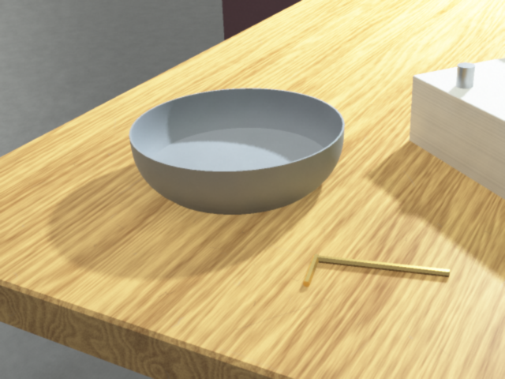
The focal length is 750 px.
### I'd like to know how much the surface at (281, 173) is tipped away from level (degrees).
Roughly 88 deg.

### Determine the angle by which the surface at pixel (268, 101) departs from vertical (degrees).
Roughly 5 deg.

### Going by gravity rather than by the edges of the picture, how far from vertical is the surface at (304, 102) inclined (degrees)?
Roughly 2 deg.

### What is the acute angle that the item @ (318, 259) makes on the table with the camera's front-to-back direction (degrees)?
Roughly 73 deg.

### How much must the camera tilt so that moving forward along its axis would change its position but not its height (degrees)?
Roughly 27 deg.

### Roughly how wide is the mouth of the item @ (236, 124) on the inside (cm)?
Roughly 13.3 cm.

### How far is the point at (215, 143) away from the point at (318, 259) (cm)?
Roughly 15.5 cm.

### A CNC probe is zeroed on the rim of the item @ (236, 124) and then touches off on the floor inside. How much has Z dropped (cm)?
Roughly 2.7 cm.

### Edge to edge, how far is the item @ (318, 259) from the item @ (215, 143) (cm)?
Roughly 4.9 cm.

